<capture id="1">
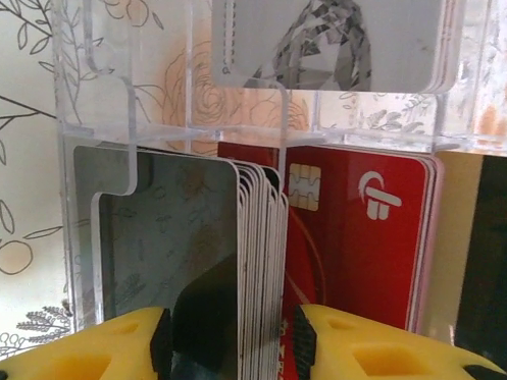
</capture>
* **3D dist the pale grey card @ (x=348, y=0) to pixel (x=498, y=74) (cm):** 31.5
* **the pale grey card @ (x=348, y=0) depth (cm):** 7.8
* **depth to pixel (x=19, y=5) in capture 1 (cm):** 9.0
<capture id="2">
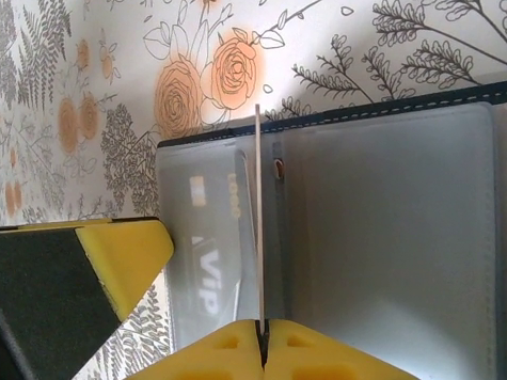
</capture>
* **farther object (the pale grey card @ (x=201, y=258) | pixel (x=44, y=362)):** pale grey card @ (x=201, y=258)
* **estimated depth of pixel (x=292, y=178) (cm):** 13.4
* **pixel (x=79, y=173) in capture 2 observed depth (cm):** 28.9
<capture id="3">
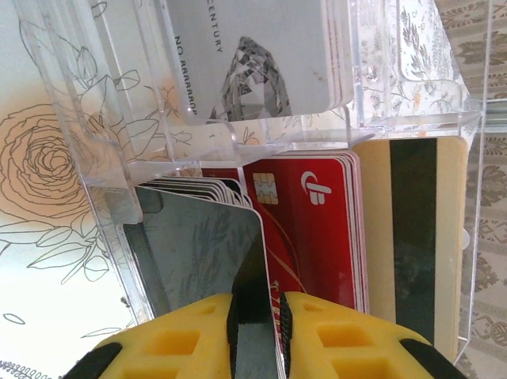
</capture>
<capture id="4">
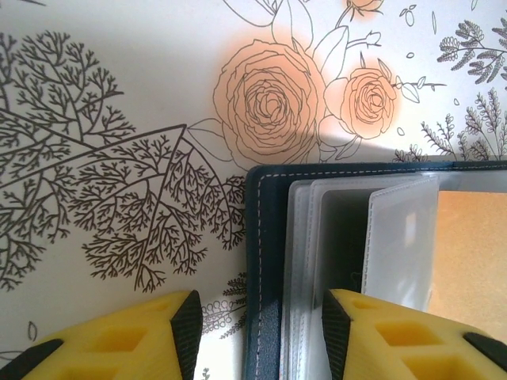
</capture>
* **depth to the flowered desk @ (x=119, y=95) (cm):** 7.8
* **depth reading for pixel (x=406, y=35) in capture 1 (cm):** 7.4
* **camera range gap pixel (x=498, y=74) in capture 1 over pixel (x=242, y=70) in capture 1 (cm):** 23.6
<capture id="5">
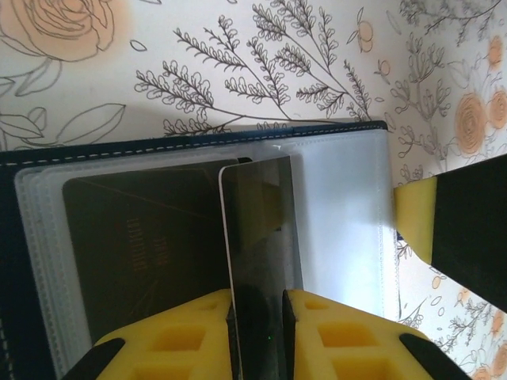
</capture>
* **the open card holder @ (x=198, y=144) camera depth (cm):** 10.1
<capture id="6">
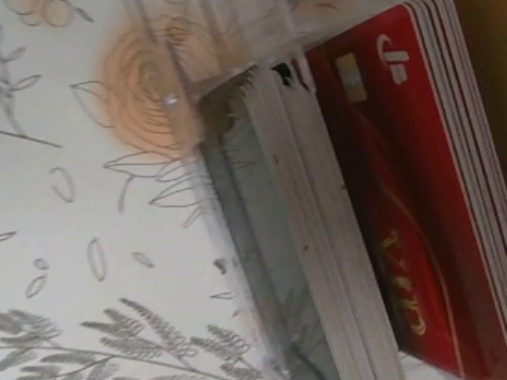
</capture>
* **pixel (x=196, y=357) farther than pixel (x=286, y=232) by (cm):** 5.4
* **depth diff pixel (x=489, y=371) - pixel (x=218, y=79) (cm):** -5.5
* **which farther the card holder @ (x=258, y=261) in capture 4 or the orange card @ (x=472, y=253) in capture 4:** orange card
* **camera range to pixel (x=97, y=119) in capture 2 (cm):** 25.6
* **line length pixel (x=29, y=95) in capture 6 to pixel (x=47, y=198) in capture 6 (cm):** 3.1
